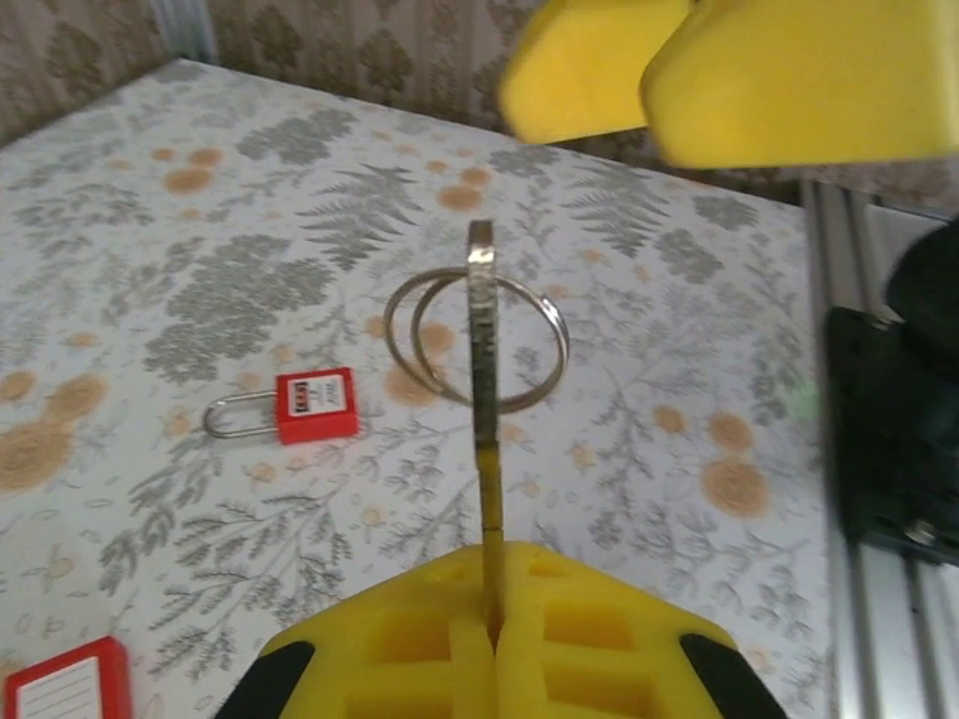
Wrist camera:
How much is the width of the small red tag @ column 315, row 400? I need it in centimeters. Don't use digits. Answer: Four centimetres
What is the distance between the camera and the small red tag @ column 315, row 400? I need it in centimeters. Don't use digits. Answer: Thirty-three centimetres
